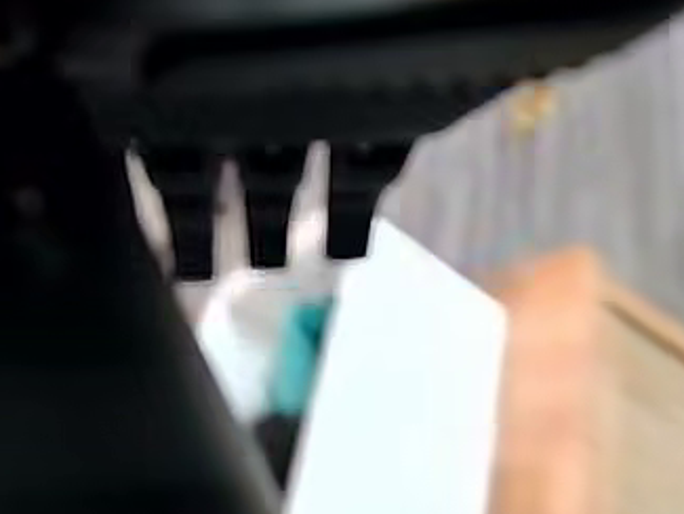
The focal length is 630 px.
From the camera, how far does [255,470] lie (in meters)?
0.096

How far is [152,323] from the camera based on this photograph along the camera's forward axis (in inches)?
2.97

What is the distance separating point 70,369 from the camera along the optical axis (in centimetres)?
6.8

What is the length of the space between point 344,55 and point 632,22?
0.024m

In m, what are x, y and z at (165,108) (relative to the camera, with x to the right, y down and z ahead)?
(-0.017, -0.015, 0.061)

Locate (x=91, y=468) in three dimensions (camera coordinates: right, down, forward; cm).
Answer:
(-3.0, 2.5, 7.2)

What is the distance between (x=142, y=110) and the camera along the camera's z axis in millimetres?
61

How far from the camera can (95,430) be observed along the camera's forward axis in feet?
0.233

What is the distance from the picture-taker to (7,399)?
0.064 meters

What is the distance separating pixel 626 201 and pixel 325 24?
3.374ft

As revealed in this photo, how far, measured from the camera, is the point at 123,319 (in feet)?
0.235

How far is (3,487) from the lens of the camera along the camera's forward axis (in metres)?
0.066

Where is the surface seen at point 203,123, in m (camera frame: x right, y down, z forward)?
(-0.014, -0.014, 0.064)

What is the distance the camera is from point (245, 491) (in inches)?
3.61

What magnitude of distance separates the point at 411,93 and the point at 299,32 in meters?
0.014

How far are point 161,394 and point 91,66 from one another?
0.134 ft
